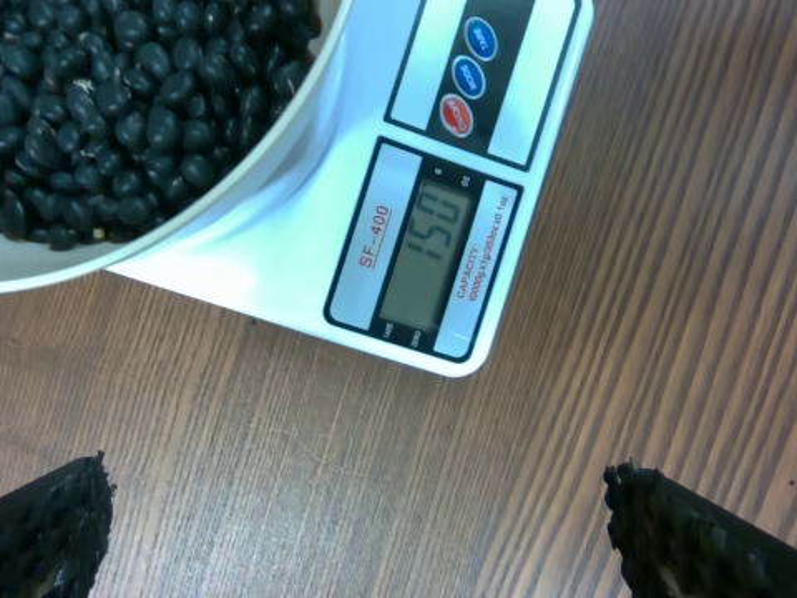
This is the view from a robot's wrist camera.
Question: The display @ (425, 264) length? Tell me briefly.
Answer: 5.0 centimetres, roughly.

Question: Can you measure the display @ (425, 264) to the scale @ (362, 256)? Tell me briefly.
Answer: approx 2.3 centimetres

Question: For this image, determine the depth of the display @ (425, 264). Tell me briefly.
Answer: The display @ (425, 264) sits about 19.1 centimetres away.

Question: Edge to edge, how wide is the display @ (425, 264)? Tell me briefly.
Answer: Looks like 2.1 centimetres.

